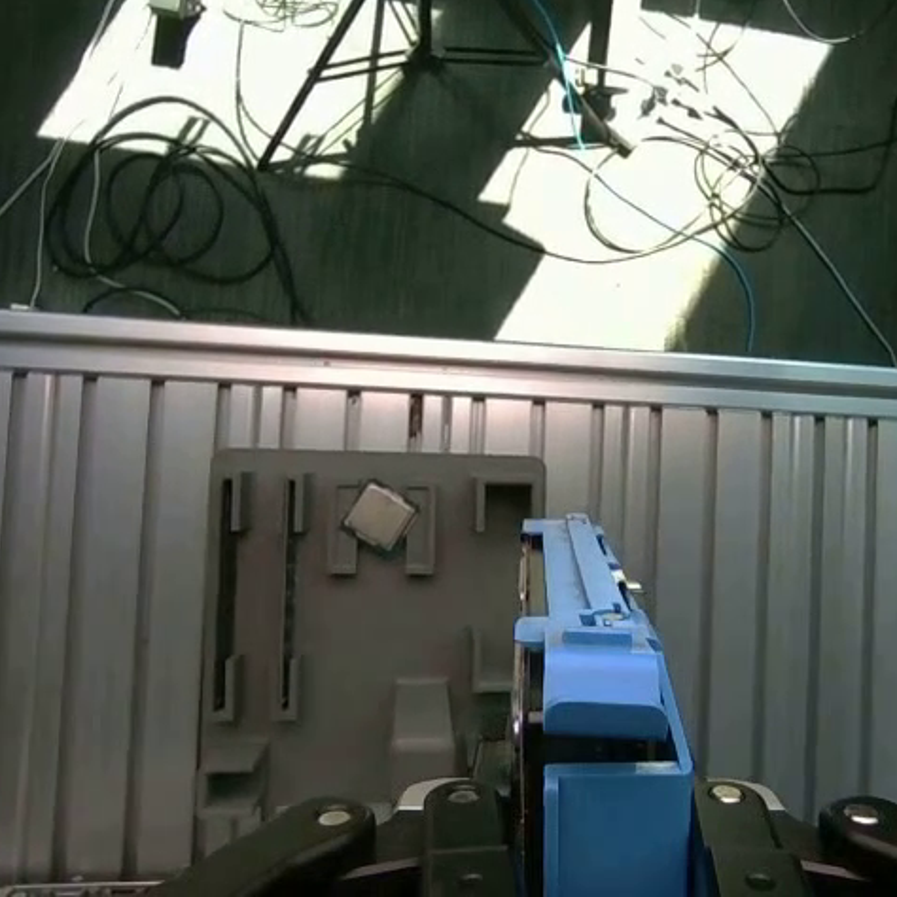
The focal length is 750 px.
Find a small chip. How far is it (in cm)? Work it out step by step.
Pixel: (381, 517)
Endpoints: (356, 501), (405, 533)
Apparent span = sqrt((405 - 356)^2 + (533 - 501)^2) = 59 px
Physical span ≈ 3.6 cm
Depth = focal length * physical span / apparent span = 750 * 3.6 / 59 = 45.8 cm
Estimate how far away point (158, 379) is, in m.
0.464
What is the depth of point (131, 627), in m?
0.453
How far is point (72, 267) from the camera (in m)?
1.246
